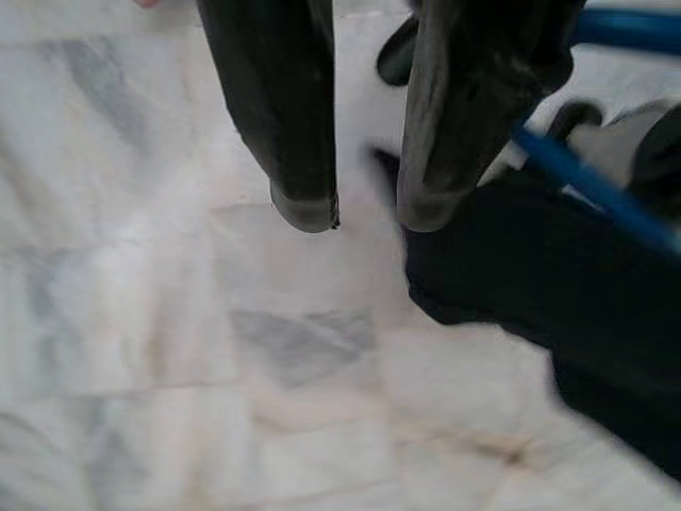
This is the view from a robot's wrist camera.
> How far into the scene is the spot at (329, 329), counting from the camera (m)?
It's about 0.720 m away.
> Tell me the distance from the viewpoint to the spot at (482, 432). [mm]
About 793 mm from the camera.
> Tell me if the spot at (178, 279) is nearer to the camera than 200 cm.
yes
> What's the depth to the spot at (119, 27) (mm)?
The camera is 612 mm from the spot at (119, 27).
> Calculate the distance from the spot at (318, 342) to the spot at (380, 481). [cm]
~32.2 cm
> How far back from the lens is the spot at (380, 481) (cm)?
The spot at (380, 481) sits about 81.6 cm away.
